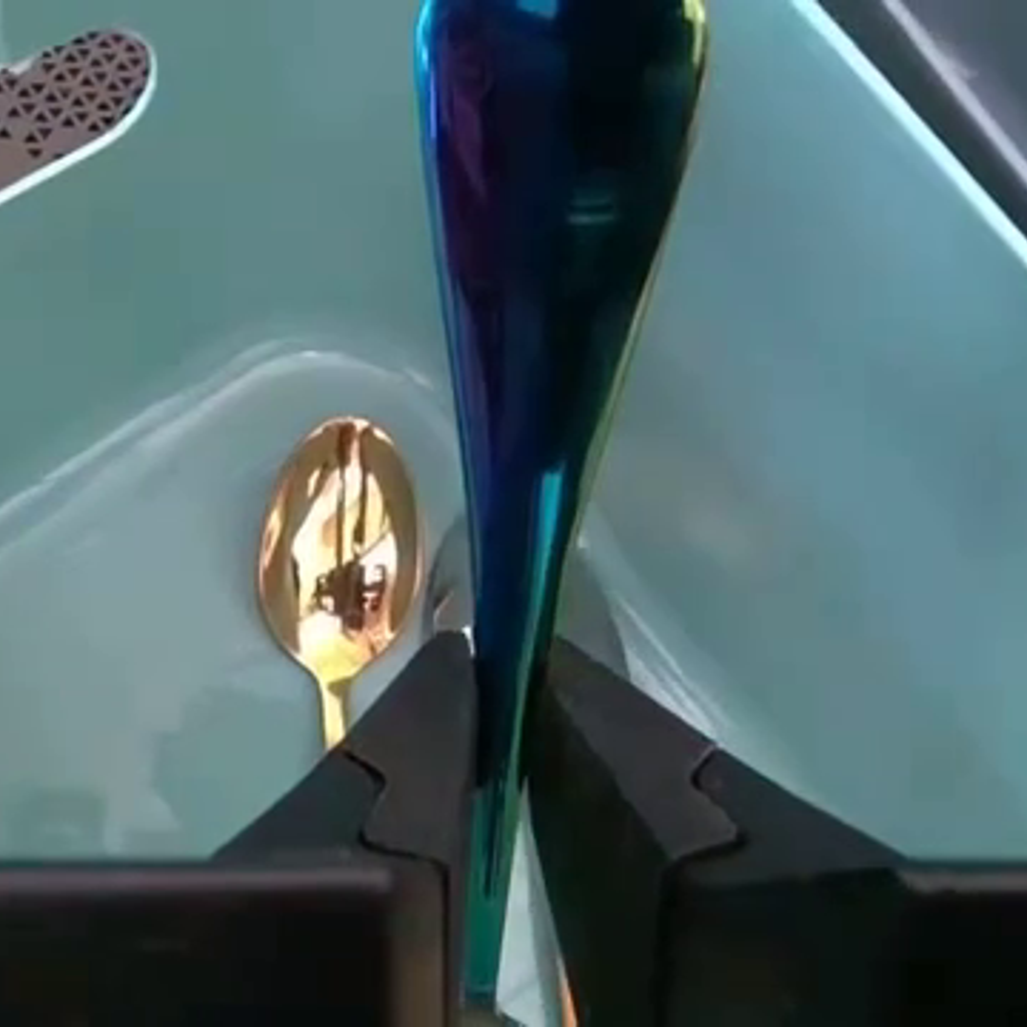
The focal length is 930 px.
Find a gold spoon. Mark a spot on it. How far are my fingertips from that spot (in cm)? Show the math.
Where the fingertips would meet: at (501, 683), depth ≈ 11.0 cm
Gold spoon: at (340, 526), depth ≈ 18.8 cm
Ahead = object depth − fingertip depth = 18.8 − 11.0 = 7.8 cm
Right of the fingertips ≈ -2.5 cm
Down from the fingertips ≈ -1.8 cm
Straight-line distance = √(ahead² + right² + down²) = √(7.8² + (-2.5)² + (-1.8)²) = 8.4 cm
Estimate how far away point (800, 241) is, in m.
0.136
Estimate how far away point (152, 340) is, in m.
0.183
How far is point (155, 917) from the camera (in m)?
0.035
